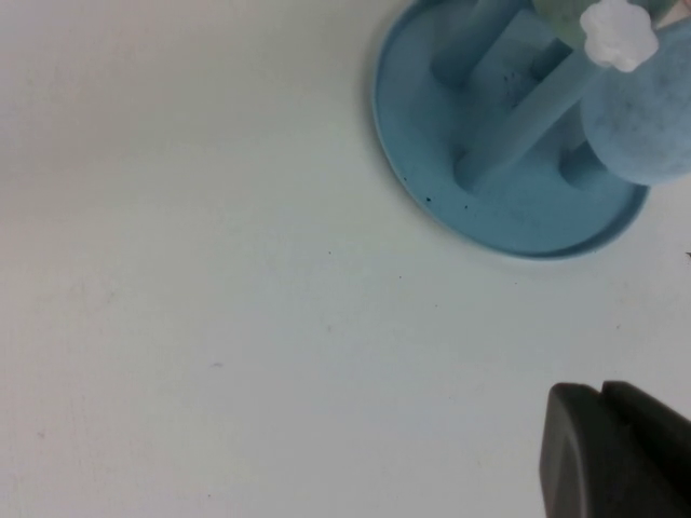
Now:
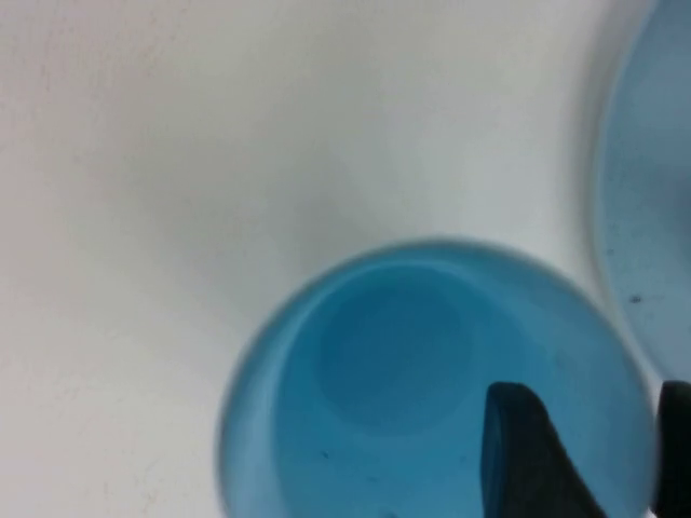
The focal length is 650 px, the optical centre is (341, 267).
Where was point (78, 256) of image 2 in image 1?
[54, 180]
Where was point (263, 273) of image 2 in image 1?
[174, 191]
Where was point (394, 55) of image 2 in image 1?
[246, 75]
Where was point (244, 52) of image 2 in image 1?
[157, 72]
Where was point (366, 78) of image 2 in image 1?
[231, 86]
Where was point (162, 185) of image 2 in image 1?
[108, 141]
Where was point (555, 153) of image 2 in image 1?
[347, 126]
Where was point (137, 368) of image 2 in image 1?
[92, 248]
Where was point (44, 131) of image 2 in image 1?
[36, 111]
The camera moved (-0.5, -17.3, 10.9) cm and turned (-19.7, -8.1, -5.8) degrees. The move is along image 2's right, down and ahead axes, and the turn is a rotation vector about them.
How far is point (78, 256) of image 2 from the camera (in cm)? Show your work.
Same point in image 1: (54, 180)
Lens distortion: small
Corrected for the turn = (54, 180) rotated by (19.7, 8.1, 5.8) degrees = (154, -84)
Disparity in y = -84 - 256 = -340 px
Pixels from centre = -84 - 267 = -351 px
Depth = (focal length × move down - pixels from centre × move ahead) / disparity = (650 × (-17.3) - (-351) × 10.9) / (-340) = (-11245 - (-3825.9)) / (-340) = -7419.1 / (-340) = 21.8 cm
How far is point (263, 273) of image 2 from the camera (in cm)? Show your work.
Same point in image 1: (174, 191)
Lens distortion: small
Corrected for the turn = (174, 191) rotated by (19.7, 8.1, 5.8) degrees = (278, -64)
Disparity in y = -64 - 273 = -337 px
Pixels from centre = -64 - 267 = -331 px
Depth = (focal length × move down - pixels from centre × move ahead) / disparity = (650 × (-17.3) - (-331) × 10.9) / (-337) = (-11245 - (-3607.9)) / (-337) = -7637.1 / (-337) = 22.7 cm
